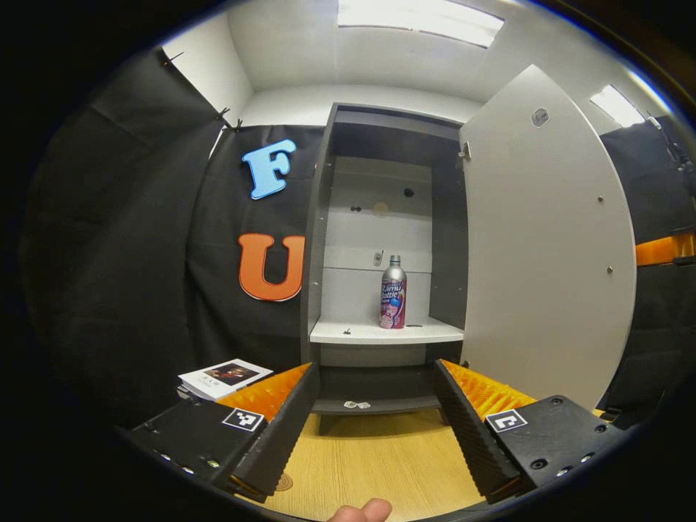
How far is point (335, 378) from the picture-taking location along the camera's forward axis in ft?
1.84

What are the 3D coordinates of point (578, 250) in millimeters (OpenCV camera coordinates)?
(281, -16, 179)

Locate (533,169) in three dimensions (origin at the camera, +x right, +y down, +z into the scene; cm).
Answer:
(28.8, -17.2, 25.5)

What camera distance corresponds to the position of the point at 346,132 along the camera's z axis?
55.7 centimetres

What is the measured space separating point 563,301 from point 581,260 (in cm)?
6.7

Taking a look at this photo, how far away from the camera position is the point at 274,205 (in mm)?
966

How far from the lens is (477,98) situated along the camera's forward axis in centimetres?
106.7

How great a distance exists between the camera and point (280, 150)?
1.02 metres

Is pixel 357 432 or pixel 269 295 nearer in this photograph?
pixel 357 432

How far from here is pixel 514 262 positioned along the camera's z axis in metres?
0.31

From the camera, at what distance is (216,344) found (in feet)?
2.73

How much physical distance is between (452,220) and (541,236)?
33.0 centimetres

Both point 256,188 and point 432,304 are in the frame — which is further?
point 256,188

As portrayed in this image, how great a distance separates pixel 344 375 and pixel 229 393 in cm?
32.9

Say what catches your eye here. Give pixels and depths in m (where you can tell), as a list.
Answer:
- wooden table (379,464)
- lone grey cabinet (386,239): 0.726 m

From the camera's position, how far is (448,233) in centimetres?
58.8

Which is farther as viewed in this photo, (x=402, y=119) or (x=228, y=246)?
(x=228, y=246)

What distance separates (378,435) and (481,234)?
1.976 ft
